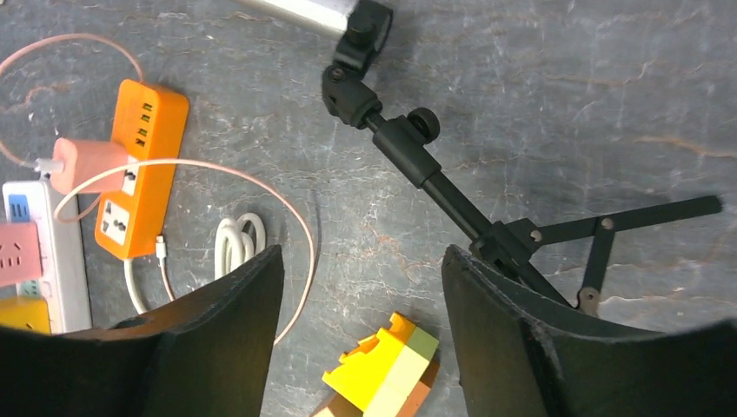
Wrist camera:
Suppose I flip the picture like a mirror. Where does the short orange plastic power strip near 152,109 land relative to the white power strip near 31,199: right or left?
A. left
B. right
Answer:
A. left
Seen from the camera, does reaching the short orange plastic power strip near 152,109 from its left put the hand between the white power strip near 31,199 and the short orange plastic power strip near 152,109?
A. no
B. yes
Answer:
B. yes
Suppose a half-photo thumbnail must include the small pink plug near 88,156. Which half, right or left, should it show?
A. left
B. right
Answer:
A. left
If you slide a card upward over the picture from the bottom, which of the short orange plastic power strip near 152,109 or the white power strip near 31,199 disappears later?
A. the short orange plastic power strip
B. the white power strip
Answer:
A. the short orange plastic power strip
